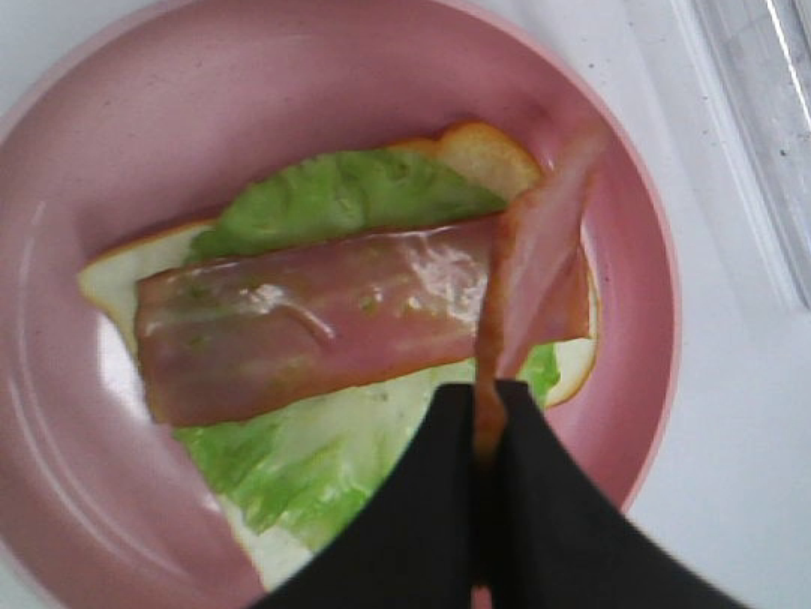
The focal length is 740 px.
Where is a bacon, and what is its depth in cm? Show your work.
Location: (242, 336)
Opposite edges: (310, 247), (334, 389)
Apparent span = sqrt((334 - 310)**2 + (389 - 247)**2) = 144 px
Real span ~ 4.1 cm
Depth = focal length * real span / apparent span = 740 * 4.1 / 144 = 21.1 cm
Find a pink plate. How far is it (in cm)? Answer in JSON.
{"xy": [237, 78], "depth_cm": 21.6}
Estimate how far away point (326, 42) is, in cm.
21.9
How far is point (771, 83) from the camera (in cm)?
27.9
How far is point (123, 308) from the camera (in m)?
0.197
